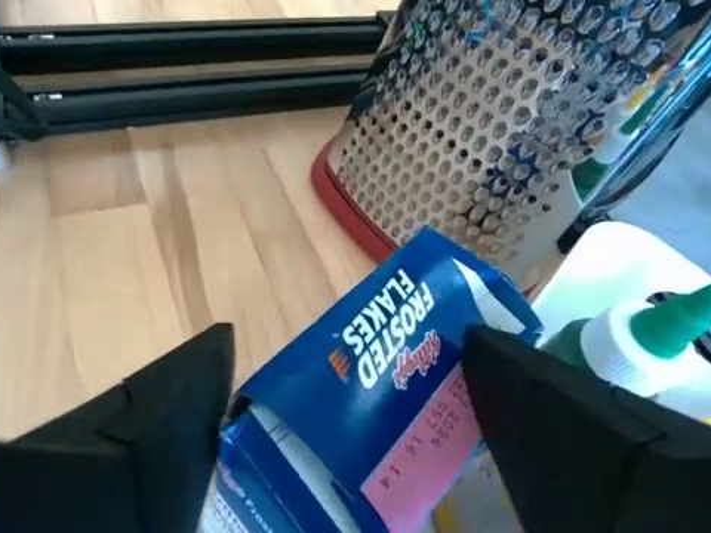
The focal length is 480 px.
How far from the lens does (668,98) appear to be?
17.5 centimetres

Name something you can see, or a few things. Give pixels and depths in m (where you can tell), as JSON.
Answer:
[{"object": "grater", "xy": [505, 119], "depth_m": 0.203}, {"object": "white tub", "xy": [621, 282]}]

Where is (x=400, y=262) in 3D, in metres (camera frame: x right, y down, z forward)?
(0.009, -0.001, 0.102)

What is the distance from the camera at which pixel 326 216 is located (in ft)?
0.871

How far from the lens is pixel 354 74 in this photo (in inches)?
12.32

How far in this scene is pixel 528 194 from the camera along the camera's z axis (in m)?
0.215

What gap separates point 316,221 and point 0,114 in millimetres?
166

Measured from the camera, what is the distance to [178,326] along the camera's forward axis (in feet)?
0.684

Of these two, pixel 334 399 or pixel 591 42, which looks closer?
pixel 334 399

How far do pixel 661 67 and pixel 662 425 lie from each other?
0.483 feet

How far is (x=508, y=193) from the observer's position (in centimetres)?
21.8

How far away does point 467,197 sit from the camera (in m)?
0.230

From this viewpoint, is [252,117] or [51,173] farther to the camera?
[252,117]

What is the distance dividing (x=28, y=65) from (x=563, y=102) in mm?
275

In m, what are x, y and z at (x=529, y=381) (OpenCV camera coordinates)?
(0.029, 0.019, 0.083)

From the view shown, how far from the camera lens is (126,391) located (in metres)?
0.069

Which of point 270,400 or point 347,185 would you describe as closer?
point 270,400

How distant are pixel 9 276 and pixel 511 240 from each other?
22.9cm
